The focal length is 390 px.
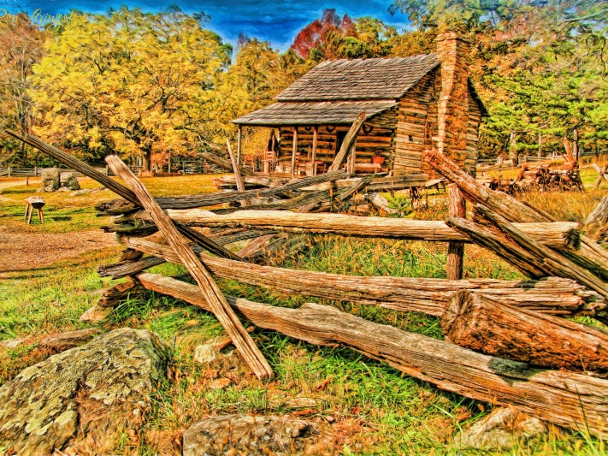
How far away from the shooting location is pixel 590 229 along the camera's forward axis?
3.27 m

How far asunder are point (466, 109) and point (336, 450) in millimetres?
13320

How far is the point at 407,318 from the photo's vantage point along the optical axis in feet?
10.4

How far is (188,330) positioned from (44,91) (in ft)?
11.7

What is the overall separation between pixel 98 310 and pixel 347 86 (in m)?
11.2

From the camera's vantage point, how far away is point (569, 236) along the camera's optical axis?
2.14 meters

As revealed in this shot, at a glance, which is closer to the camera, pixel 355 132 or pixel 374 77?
pixel 355 132

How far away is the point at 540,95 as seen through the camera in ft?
13.4

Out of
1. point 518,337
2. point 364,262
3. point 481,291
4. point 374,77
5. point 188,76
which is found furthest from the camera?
point 374,77

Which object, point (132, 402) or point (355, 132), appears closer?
point (132, 402)

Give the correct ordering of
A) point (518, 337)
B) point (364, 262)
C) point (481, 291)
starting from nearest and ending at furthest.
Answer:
point (518, 337), point (481, 291), point (364, 262)

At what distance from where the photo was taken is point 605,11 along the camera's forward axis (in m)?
3.09

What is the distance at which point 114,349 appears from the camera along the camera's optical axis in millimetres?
2990

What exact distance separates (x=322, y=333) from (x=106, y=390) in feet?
5.18

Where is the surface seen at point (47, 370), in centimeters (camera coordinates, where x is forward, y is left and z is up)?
(284, 191, -105)

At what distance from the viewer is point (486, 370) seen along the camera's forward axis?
87.0 inches

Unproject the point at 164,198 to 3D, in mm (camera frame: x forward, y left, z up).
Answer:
(3800, 1377, 296)

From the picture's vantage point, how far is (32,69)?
4.16 meters

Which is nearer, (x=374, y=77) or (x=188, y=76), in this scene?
(x=188, y=76)

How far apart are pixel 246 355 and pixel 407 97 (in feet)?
38.3

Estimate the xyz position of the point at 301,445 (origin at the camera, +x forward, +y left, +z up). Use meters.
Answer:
(2.23, 0.02, -1.25)

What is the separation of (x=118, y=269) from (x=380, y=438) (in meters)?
3.21

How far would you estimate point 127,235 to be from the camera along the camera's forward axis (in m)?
4.48
